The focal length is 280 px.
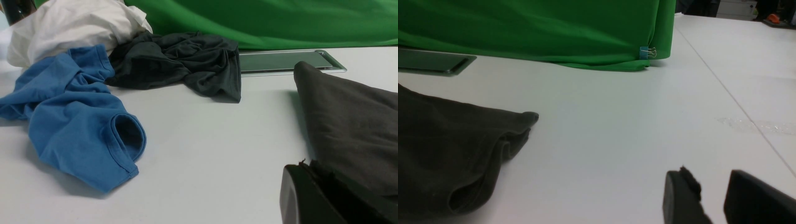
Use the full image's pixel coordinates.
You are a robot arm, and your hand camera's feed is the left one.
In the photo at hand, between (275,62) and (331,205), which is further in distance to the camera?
(275,62)

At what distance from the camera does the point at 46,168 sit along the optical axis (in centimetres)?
34.4

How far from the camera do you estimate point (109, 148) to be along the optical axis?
0.34 metres

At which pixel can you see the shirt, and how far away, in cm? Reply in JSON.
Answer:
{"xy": [351, 124], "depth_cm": 35.3}

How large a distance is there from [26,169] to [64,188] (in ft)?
0.22

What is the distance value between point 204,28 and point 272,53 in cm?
16.3

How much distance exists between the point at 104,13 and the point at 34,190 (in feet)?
1.04

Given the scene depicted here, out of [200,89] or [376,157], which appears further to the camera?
[200,89]

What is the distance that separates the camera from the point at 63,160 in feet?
1.03

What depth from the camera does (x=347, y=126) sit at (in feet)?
1.15

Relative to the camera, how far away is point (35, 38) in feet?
1.54

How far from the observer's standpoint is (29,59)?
0.48 metres

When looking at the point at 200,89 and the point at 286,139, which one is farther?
the point at 200,89

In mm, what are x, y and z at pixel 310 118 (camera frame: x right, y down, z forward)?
(150, 4, 382)

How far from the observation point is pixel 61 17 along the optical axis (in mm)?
477

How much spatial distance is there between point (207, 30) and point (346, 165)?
413mm

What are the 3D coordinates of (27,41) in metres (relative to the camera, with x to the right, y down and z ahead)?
(-0.304, -0.131, 0.498)

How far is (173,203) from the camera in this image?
29.6cm
